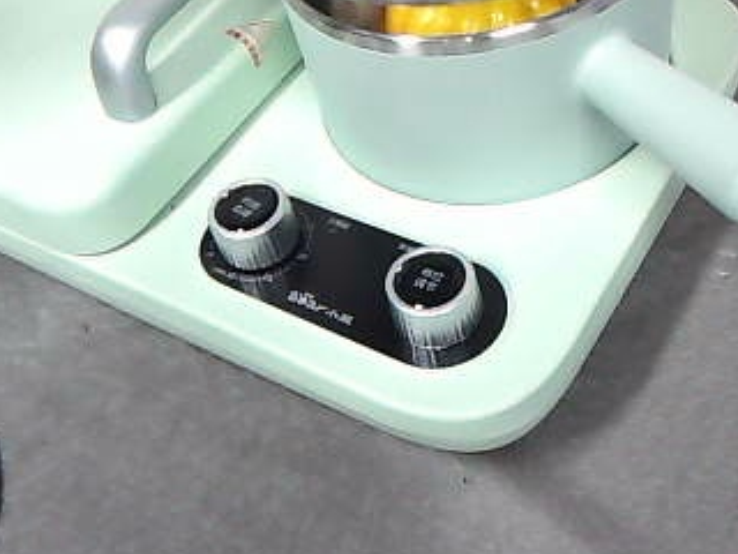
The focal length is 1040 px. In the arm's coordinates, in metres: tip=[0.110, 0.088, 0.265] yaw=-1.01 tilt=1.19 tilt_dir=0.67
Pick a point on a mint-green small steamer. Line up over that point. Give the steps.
Mint-green small steamer: at (485, 100)
Spot straight below the gripper: below the picture
Error right in the picture ≈ 0.009 m
Error up in the picture ≈ 0.231 m
Picture right, in the arm's axes = (cos(yaw), sin(yaw)) = (cos(-1.01), sin(-1.01)) = (0.532, -0.847)
Picture up, in the arm's axes = (-sin(yaw), cos(yaw)) = (0.847, 0.532)
Move = error right * picture right + error up * picture up = 0.009 * (0.532, -0.847) + 0.231 * (0.847, 0.532) = (0.200, 0.115) m
Goal = tip + move = (0.110, 0.088) + (0.200, 0.115) = (0.310, 0.203) m
Distance to move = sqrt(0.200^2 + 0.115^2) = 0.231 m
Lined up to begin with (within 0.02 m)? 0.231 >= 0.02, so no
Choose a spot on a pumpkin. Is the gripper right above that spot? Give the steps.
Pumpkin: at (485, 12)
Spot straight below the gripper: below the picture
Error right in the picture ≈ 0.014 m
Error up in the picture ≈ 0.240 m
Picture right, in the arm's axes = (cos(yaw), sin(yaw)) = (cos(-1.01), sin(-1.01)) = (0.532, -0.847)
Picture up, in the arm's axes = (-sin(yaw), cos(yaw)) = (0.847, 0.532)
Move = error right * picture right + error up * picture up = 0.014 * (0.532, -0.847) + 0.240 * (0.847, 0.532) = (0.211, 0.116) m
Goal = tip + move = (0.110, 0.088) + (0.211, 0.116) = (0.321, 0.204) m
Distance to move = sqrt(0.211^2 + 0.116^2) = 0.241 m
Lined up (within 0.02 m)? 0.241 >= 0.02, so no
